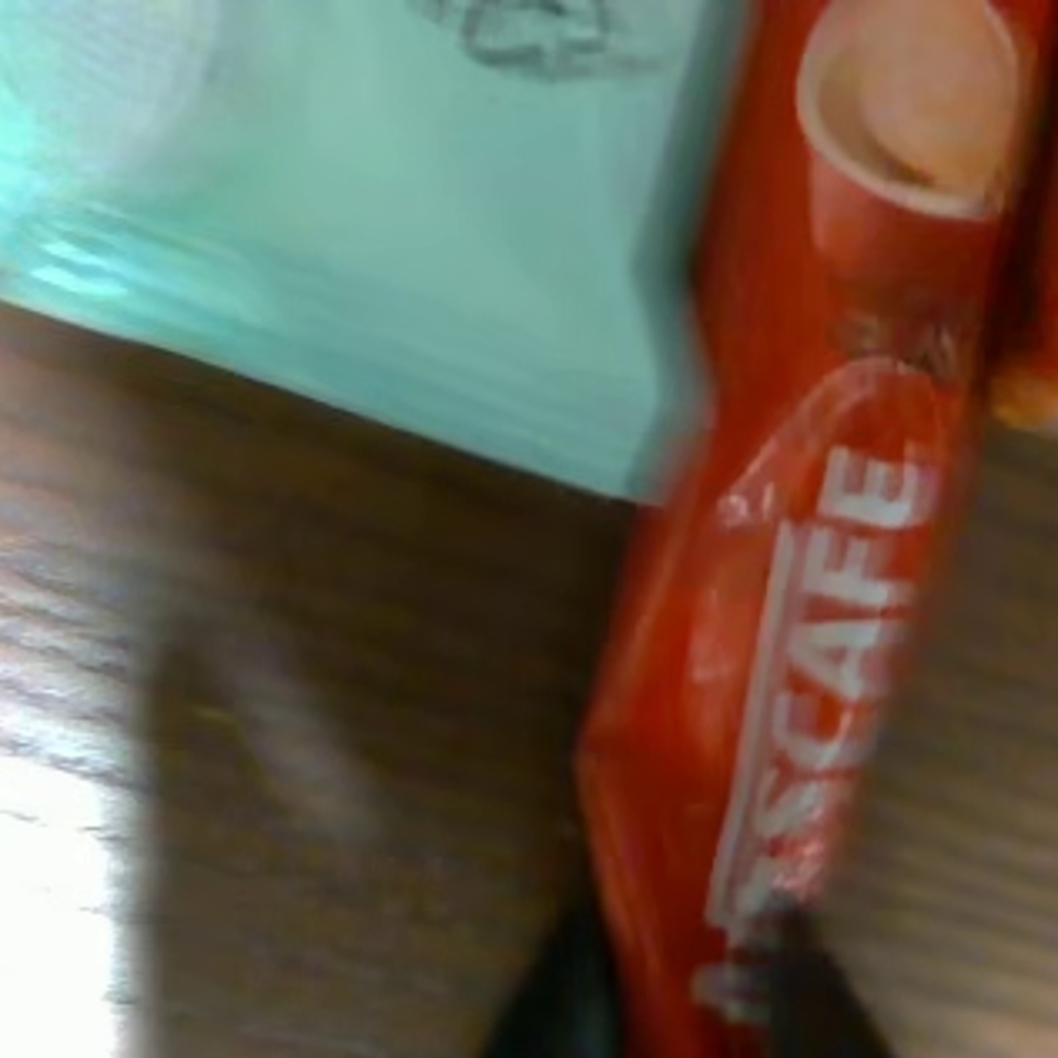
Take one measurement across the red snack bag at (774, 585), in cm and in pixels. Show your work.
True span ≈ 2.1 cm
Edges: (635, 552), (909, 617)
Apparent span = √((909 - 635)² + (617 - 552)²) = 282 px
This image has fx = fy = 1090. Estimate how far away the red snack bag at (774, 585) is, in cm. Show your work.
Depth = focal length · true span / apparent span = 1090 · 2.1 / 282 = 8.1 cm
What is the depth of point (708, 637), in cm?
8.0
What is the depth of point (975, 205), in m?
0.079
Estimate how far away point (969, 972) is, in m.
0.108
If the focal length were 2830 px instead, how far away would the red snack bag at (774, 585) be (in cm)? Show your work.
Depth = focal length · true span / apparent span = 2830 · 2.1 / 282 = 21.1 cm
